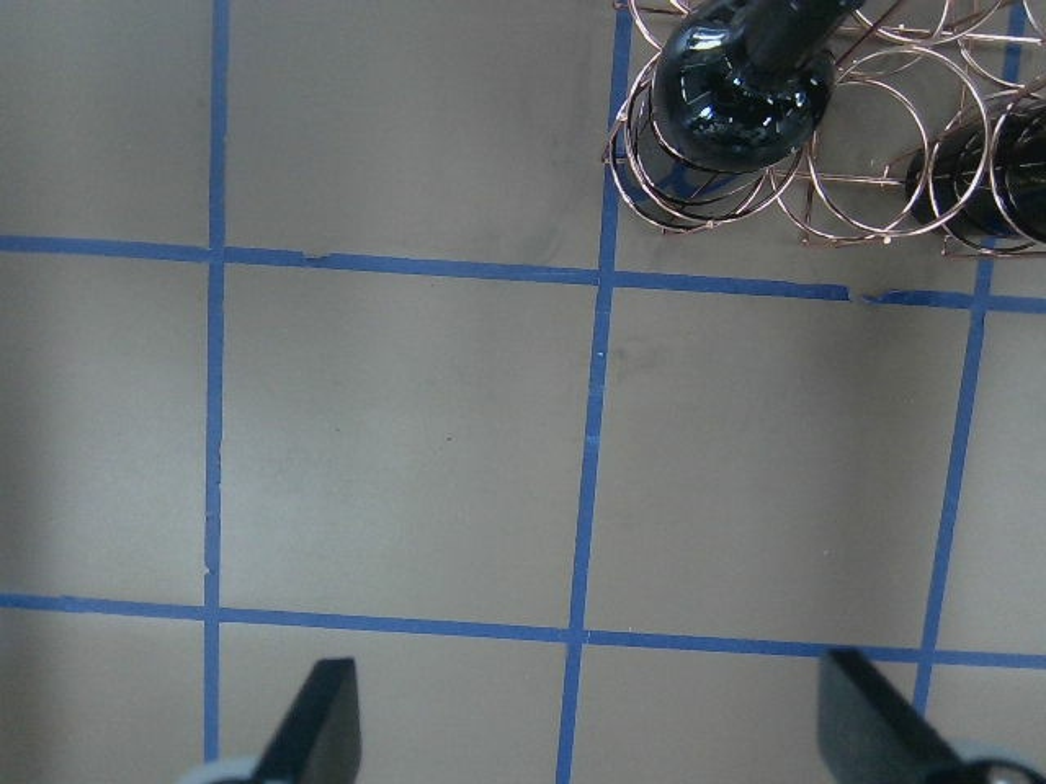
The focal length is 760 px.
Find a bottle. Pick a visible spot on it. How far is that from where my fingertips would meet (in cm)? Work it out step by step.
Where the fingertips would meet: pixel (583, 671), depth ≈ 16.0 cm
Bottle: pixel (746, 69), depth ≈ 27.5 cm
Ahead = object depth − fingertip depth = 27.5 − 16.0 = 11.5 cm
Right of the fingertips ≈ 6.7 cm
Down from the fingertips ≈ -17.6 cm
Distance = √(ahead² + right² + down²) = √(11.5² + 6.7² + (-17.6)²) = 22.1 cm
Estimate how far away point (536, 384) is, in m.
0.483
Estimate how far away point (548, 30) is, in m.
0.452
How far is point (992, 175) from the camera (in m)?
0.354
